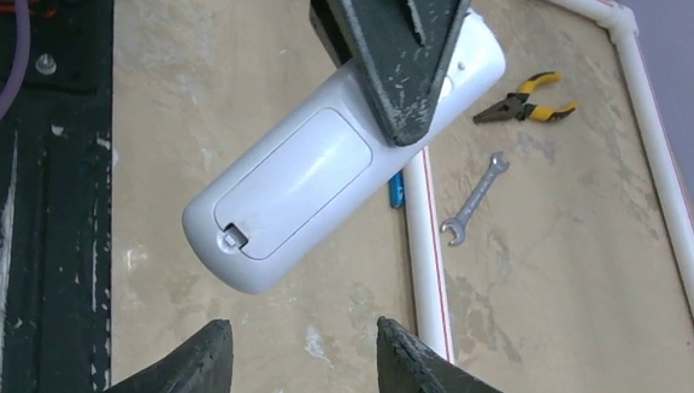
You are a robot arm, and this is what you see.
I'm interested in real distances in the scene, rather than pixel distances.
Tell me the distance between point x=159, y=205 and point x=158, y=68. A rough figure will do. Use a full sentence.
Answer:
The distance separating point x=159, y=205 and point x=158, y=68 is roughly 12 centimeters.
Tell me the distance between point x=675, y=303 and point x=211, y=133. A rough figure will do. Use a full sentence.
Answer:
The distance separating point x=675, y=303 and point x=211, y=133 is roughly 53 centimeters.
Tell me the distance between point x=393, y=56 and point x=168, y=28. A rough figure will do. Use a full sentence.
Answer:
The distance separating point x=393, y=56 and point x=168, y=28 is roughly 30 centimeters.
